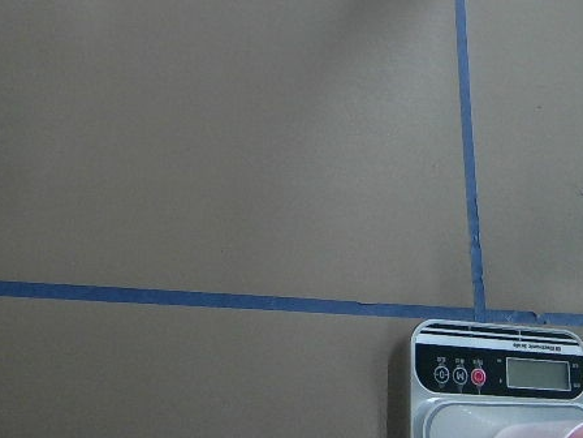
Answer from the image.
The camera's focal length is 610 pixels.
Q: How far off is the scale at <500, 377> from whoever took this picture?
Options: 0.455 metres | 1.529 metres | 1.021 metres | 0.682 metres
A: 0.455 metres
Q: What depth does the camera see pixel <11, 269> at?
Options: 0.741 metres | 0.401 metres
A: 0.401 metres
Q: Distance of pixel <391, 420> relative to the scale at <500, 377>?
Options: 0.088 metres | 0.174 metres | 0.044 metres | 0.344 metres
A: 0.088 metres
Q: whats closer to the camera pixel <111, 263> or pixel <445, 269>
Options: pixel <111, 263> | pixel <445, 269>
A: pixel <111, 263>
